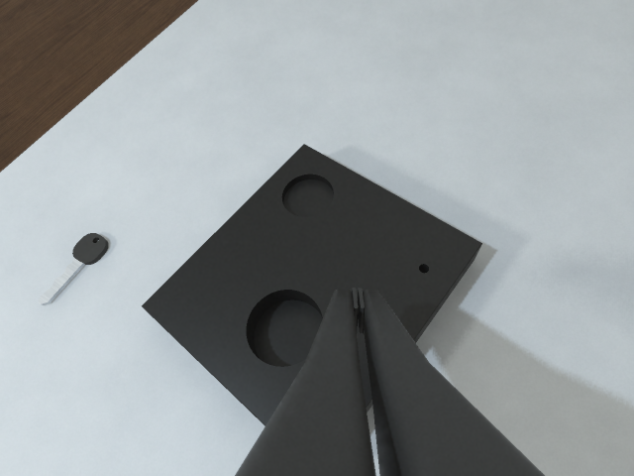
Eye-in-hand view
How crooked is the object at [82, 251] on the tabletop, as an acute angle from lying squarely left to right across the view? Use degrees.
59 degrees.
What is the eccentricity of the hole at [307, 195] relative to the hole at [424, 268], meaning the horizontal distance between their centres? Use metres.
0.08 m.
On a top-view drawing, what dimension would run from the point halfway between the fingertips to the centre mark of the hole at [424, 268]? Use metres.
0.04 m.
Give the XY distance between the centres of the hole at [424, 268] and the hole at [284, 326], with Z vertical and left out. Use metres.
0.07 m.
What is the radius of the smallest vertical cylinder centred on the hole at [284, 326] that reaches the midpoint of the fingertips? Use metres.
0.04 m.
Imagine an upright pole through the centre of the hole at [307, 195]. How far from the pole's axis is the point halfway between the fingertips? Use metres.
0.08 m.
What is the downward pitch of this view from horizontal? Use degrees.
60 degrees.
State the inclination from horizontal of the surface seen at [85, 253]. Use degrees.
0 degrees.
